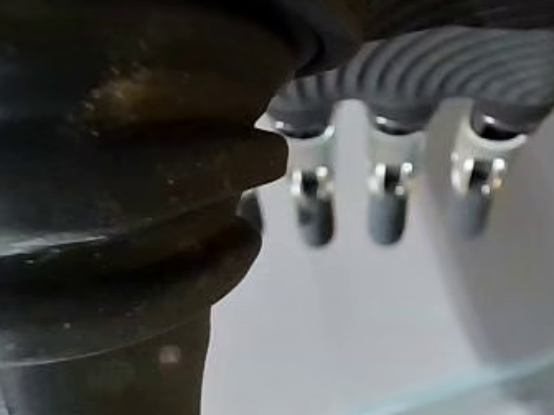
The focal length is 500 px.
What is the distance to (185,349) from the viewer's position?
7.8 centimetres

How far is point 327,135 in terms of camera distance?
162mm

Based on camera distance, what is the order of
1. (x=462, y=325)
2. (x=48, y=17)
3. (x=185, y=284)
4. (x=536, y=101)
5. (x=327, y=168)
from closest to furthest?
(x=48, y=17) → (x=185, y=284) → (x=536, y=101) → (x=327, y=168) → (x=462, y=325)

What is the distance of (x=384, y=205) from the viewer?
0.20m

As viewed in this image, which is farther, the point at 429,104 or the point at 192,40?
the point at 429,104

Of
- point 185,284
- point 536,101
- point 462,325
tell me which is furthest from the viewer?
point 462,325

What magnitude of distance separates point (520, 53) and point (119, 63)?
88 millimetres

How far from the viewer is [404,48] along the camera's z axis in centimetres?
10.8

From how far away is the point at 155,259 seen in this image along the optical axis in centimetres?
6.8

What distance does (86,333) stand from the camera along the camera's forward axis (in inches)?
2.46

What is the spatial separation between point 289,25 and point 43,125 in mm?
33

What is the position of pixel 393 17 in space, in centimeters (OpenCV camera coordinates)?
(2.1, -3.3, 9.3)

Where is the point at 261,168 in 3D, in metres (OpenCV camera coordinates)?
(-0.002, -0.005, 0.074)

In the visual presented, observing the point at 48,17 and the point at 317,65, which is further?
the point at 317,65

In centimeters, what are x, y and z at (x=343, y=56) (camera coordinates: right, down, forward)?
(1.1, -2.3, 8.1)

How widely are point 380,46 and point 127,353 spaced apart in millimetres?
77

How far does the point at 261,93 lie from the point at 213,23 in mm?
15

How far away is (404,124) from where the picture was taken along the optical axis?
154mm

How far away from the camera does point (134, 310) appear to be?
0.07 m

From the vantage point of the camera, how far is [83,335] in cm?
6.2

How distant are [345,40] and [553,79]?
65 millimetres

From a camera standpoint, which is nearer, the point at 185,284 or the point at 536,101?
the point at 185,284
